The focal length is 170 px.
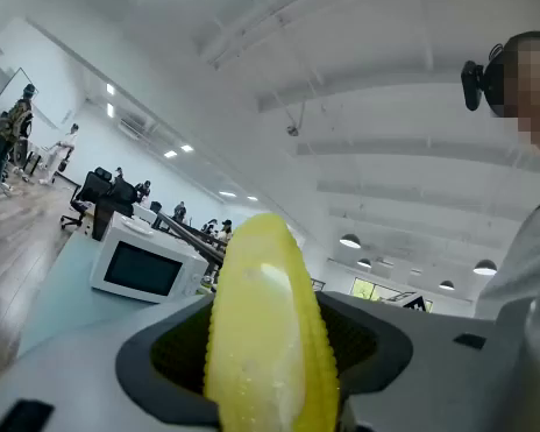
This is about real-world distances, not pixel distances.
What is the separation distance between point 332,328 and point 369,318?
0.071 feet

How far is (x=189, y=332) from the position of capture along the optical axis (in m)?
0.072

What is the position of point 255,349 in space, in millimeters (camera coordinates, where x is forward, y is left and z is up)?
(69, 6, -60)

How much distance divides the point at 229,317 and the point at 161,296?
72.8 cm

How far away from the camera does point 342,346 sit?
0.235 ft

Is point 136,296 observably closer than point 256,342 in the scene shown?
No

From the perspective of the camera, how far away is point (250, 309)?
0.084m

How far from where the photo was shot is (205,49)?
6.022ft

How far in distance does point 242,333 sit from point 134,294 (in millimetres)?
717

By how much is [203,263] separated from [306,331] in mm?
724

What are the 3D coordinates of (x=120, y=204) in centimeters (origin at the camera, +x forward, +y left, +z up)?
(121.9, 127.5, 9.0)

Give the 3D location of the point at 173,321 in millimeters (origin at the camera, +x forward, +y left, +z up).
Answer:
(67, 43, -49)

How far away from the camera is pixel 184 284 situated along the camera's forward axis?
67.5 centimetres

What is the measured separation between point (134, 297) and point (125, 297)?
0.035m

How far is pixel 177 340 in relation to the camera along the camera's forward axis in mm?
64

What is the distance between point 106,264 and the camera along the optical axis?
0.453 m

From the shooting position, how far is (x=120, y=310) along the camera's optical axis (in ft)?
1.451

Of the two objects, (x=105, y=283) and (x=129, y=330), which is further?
(x=105, y=283)

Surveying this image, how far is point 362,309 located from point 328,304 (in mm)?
17

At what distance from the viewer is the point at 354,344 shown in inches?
2.59
